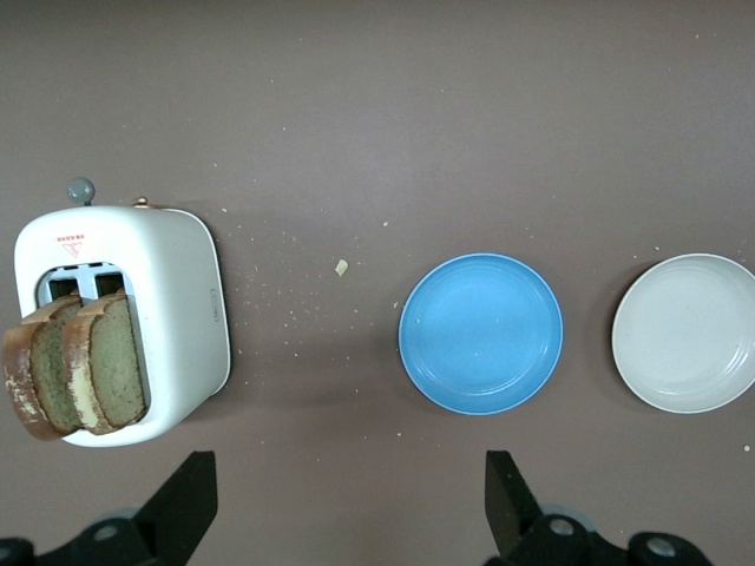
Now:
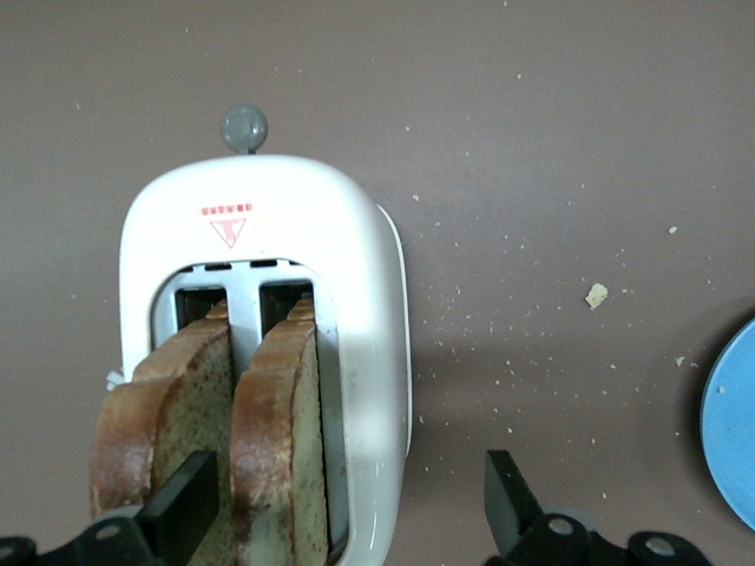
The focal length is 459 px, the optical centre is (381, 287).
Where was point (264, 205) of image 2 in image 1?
[92, 235]
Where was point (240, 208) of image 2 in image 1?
[78, 237]
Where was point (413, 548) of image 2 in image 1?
[243, 434]
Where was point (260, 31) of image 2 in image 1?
[111, 100]
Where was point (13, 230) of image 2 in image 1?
out of view
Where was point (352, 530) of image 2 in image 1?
[152, 396]
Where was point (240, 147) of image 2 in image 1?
[79, 201]
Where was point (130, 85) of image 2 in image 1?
[21, 138]
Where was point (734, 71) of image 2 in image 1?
[414, 124]
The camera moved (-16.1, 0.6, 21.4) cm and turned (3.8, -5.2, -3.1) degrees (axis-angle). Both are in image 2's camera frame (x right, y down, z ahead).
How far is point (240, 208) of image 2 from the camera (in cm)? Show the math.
In image 1: (78, 237)
Lens distortion: small
Without the rotation = (78, 237) rotated by (-3.8, 5.2, 3.1) degrees = (138, 255)
Parallax in x = 138 - 240 = -102 px
Pixels from centre = 138 - 381 = -243 px
Depth = (focal length · move right - pixels from centre · move ahead) / parallax = (459 · (-16.1) - (-243) · 21.4) / (-102) = (-7389.9 - (-5200.2)) / (-102) = -2189.7 / (-102) = 21.5 cm
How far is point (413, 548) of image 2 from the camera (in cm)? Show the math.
In image 1: (243, 434)
Lens distortion: small
Without the rotation = (243, 434) rotated by (-3.8, 5.2, 3.1) degrees = (276, 458)
Parallax in x = 276 - 413 = -137 px
Pixels from centre = 276 - 381 = -105 px
Depth = (focal length · move right - pixels from centre · move ahead) / parallax = (459 · (-16.1) - (-105) · 21.4) / (-137) = (-7389.9 - (-2247)) / (-137) = -5142.9 / (-137) = 37.5 cm
